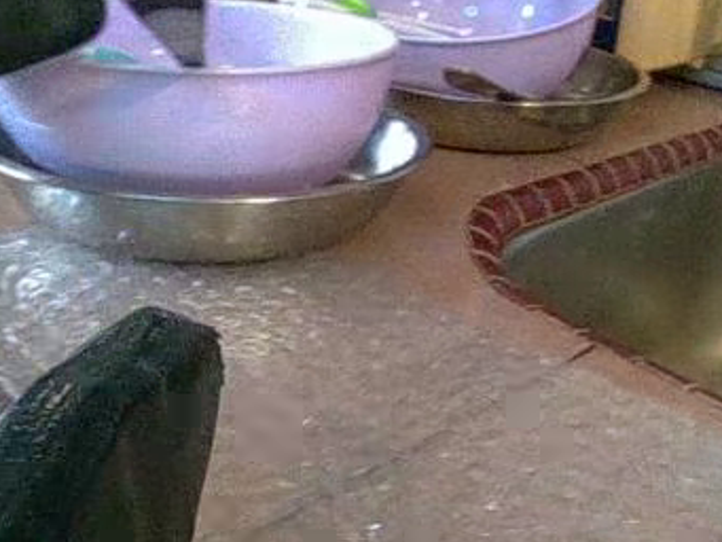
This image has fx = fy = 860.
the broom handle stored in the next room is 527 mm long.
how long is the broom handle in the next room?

527 mm long

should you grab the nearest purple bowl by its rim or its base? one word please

rim

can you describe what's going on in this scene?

it's a kitchen-style counter with light purple bowls sitting in shiny metal pans. a sink with a dark red tiled edge is on the right, and dark gripper fingers poke in from the left.

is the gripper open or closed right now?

the gripper looks open, with a wide gap between its two dark fingers.

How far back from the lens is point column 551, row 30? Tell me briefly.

Maybe 0.377 metres.

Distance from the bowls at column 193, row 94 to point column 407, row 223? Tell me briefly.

~0.107 metres

